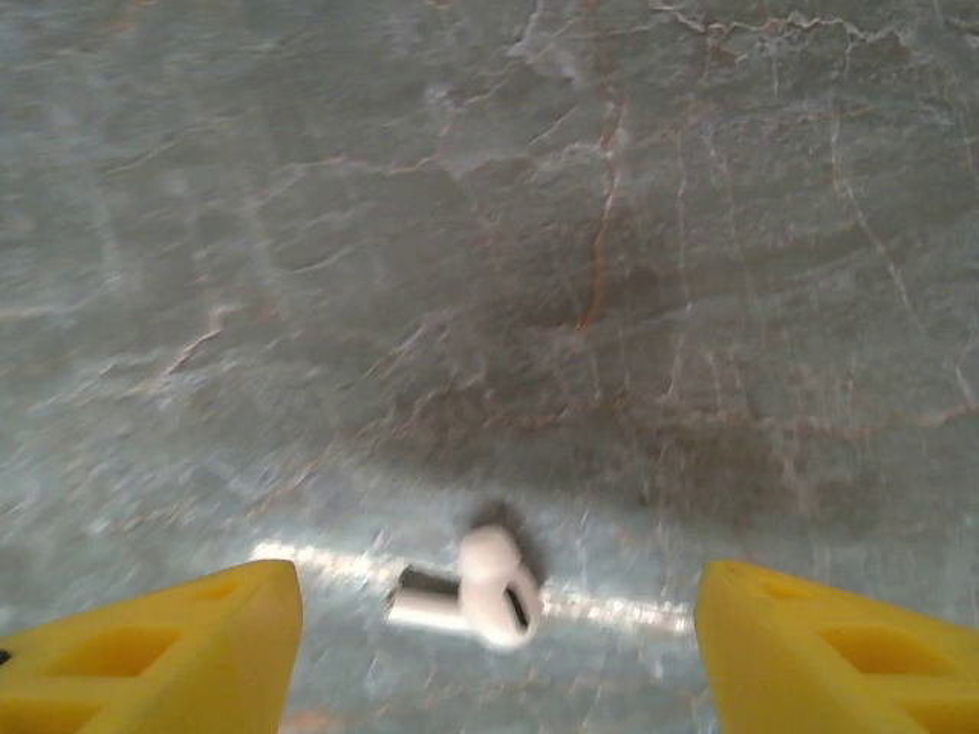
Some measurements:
The earbud @ x=485, y=589 is how far from the camera, in cm? Answer in JSON.
Answer: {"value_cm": 11.4}
Compute the x-y correction (gripper frame, no approach) needed to point the gripper at the earbud @ x=485, y=589. Measure in cm. Answer in JSON. Count left and down as positive.
Answer: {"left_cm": 0.2, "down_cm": 1.7}
